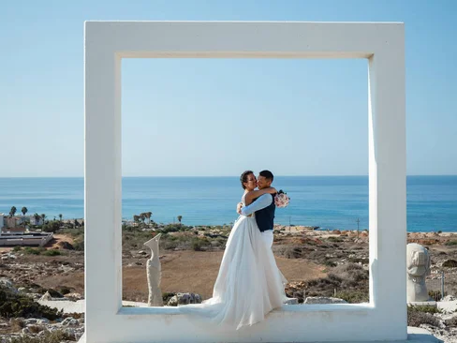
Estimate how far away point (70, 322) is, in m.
8.758
